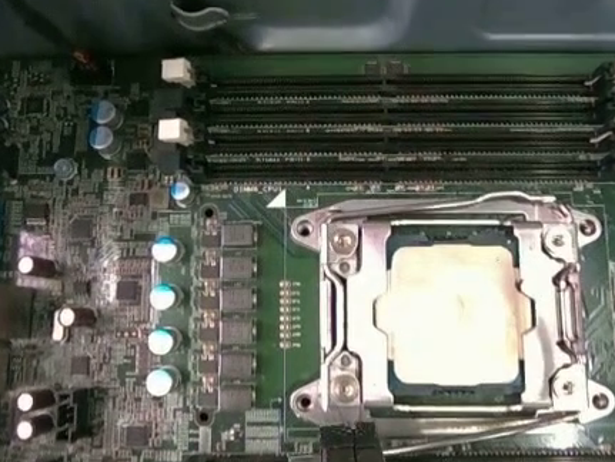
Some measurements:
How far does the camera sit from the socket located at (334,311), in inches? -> About 7.1 inches from the camera.
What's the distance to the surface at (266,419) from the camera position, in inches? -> 7.1 inches.
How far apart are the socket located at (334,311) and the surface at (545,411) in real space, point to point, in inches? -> That's roughly 2.9 inches.
